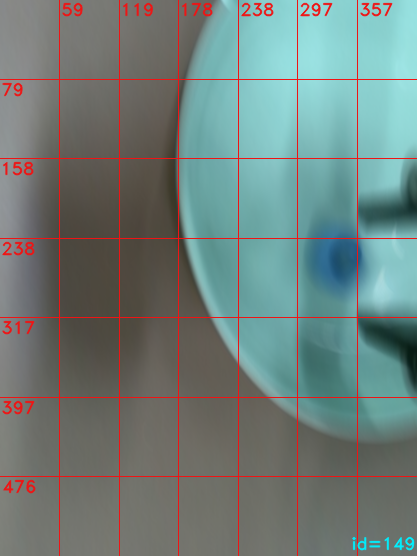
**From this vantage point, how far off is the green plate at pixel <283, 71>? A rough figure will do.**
~159 millimetres

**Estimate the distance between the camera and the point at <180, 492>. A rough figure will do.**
~170 millimetres

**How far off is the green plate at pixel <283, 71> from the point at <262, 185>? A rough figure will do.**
~45 millimetres

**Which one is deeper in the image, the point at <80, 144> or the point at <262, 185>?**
the point at <262, 185>

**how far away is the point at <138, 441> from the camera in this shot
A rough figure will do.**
~160 millimetres

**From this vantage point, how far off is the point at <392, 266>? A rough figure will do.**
~194 millimetres

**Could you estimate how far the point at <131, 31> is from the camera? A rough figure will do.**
~141 millimetres

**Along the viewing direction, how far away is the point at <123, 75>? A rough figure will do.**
~142 millimetres

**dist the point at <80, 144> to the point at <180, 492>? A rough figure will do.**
~133 millimetres

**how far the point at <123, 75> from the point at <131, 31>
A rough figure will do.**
~16 millimetres

